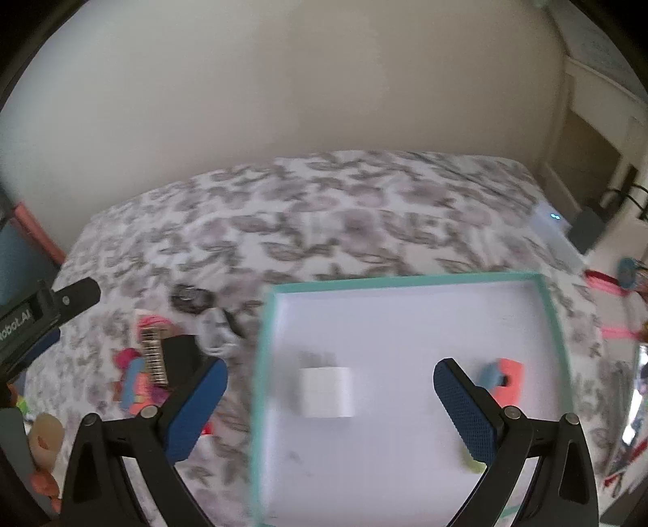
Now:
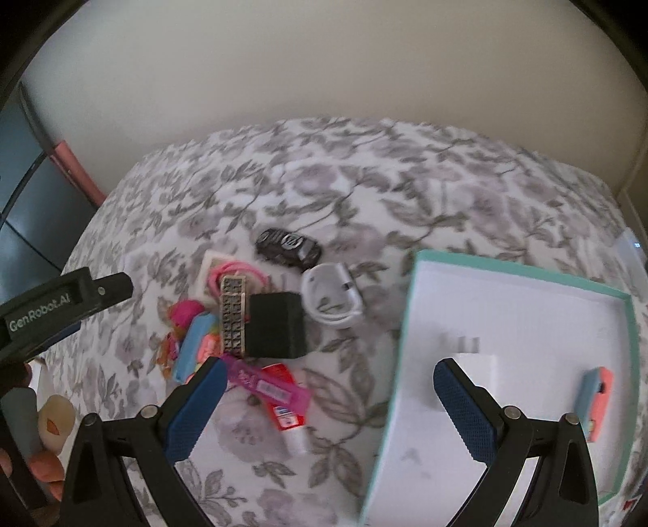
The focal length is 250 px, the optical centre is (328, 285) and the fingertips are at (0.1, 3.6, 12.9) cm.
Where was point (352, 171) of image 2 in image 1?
[240, 220]
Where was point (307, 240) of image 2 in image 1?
[201, 290]
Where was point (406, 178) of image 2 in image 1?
[282, 218]
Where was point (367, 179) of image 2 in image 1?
[251, 226]
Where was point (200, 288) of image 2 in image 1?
[134, 339]
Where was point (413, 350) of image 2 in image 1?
[282, 369]
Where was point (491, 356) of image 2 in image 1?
[339, 368]
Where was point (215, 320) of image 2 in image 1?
[143, 361]
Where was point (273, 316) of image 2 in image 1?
[175, 354]
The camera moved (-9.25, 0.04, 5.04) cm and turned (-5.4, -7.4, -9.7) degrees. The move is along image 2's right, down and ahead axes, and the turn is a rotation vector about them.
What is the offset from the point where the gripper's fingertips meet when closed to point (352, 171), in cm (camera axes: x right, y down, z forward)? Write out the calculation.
Same point in image 1: (240, 220)
Lens distortion: too large to triangulate
Estimated depth: about 27.8 cm
Right of the camera: about 3.0 cm
Down from the camera: about -13.8 cm
Offset = (right, down, depth) - fingertips = (3.0, -13.8, 27.8) - (0.1, 3.6, 12.9) = (2.9, -17.4, 14.9) cm
Between the fingers? no
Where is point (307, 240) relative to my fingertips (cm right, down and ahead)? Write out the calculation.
Same point in image 1: (201, 290)
Lens distortion: too large to triangulate
Estimated depth: about 22.6 cm
Right of the camera: about -2.0 cm
Down from the camera: about -4.2 cm
Offset = (right, down, depth) - fingertips = (-2.0, -4.2, 22.6) - (0.1, 3.6, 12.9) = (-2.1, -7.8, 9.7) cm
Between the fingers? no
